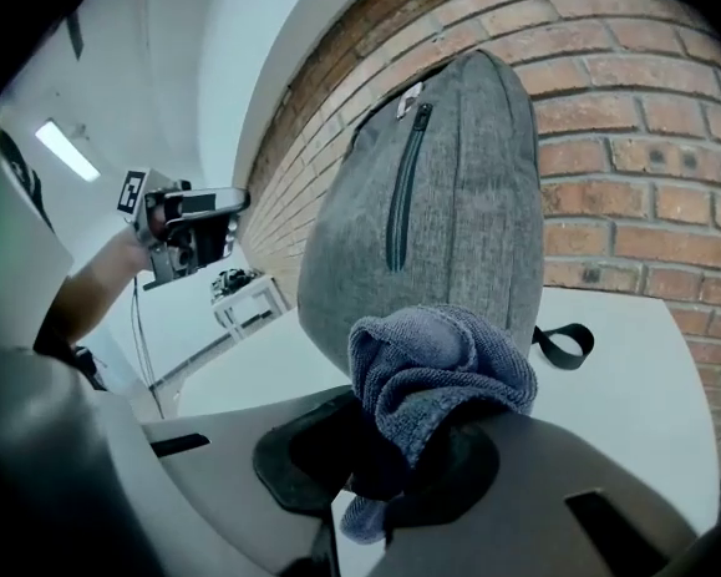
Query: Say whether the bunched cloth at x=437, y=365 is located less than 10 centimetres from the camera that shot this. (yes/no)
Result: yes
Query: In this picture, how far from the camera is the surface at x=362, y=232? Answer in a sentence.
Result: The camera sees the surface at x=362, y=232 at a depth of 13.3 centimetres.
Query: Is it more than 20 centimetres from the camera to the surface at x=475, y=138? (yes/no)
Result: no
Query: How much distance lies between the bunched cloth at x=437, y=365 and the surface at x=512, y=277, point to point? Answer in a sentence.
Result: From the bunched cloth at x=437, y=365 to the surface at x=512, y=277 it is 7.0 centimetres.
Query: How far back from the lens is the surface at x=234, y=257? Answer in a sentence.
Result: The surface at x=234, y=257 lies at roughly 279.1 centimetres from the camera.
